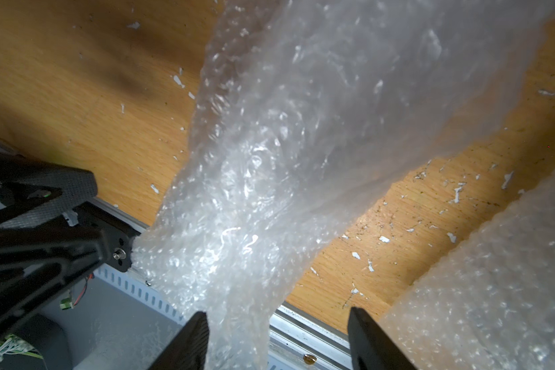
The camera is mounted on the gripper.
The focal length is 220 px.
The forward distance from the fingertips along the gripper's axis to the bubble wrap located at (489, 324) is 2 cm.
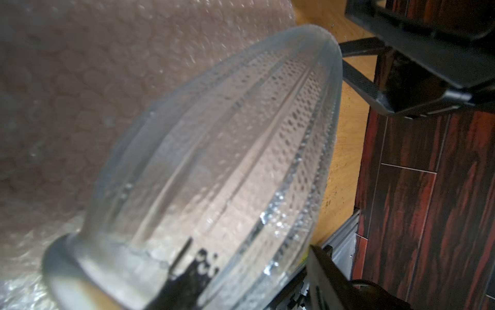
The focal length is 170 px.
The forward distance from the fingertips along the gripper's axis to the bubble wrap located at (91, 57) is 5 cm.
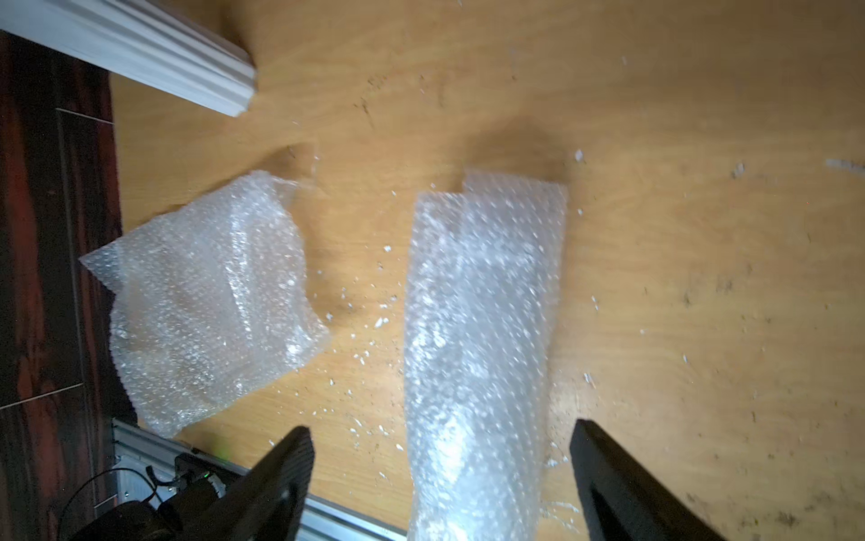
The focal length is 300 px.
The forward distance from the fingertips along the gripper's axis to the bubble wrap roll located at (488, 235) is 13 cm.
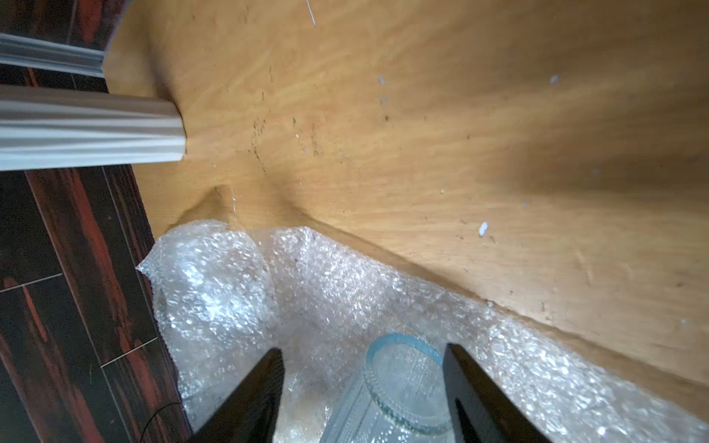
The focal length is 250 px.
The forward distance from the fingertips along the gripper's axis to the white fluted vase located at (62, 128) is 22 cm.
